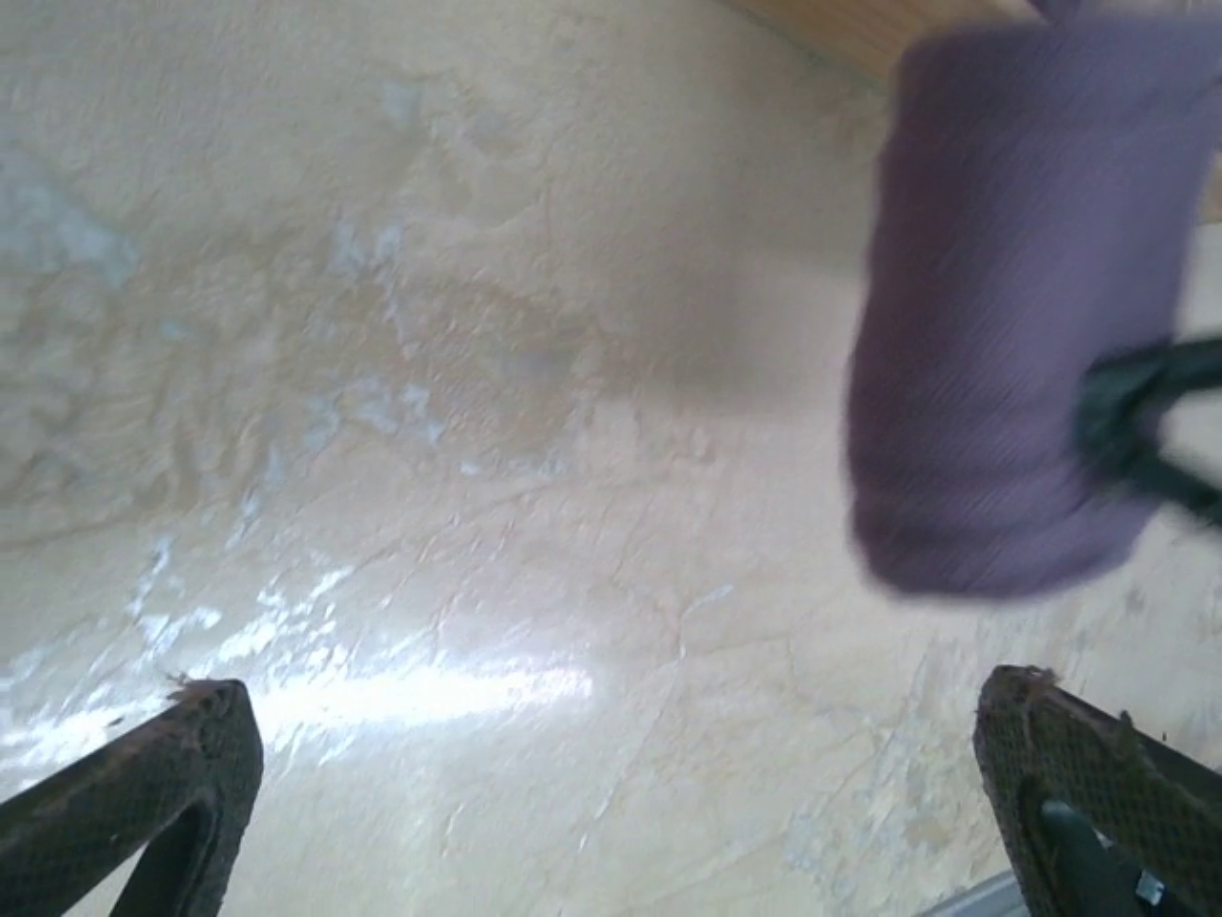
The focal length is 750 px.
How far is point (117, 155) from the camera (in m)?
0.13
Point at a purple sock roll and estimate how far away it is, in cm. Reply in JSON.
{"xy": [1051, 151], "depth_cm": 11.6}
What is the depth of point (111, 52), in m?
0.12
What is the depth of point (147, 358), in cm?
13.3
